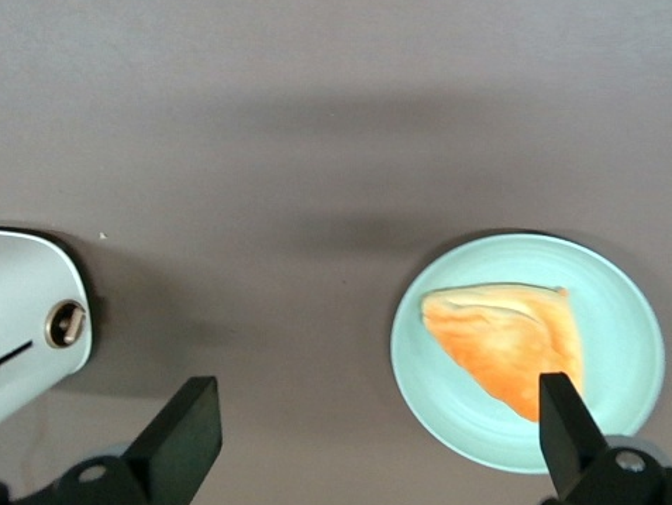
The separation between the fingertips and the round button located at (62, 323) measures forty-one centimetres.
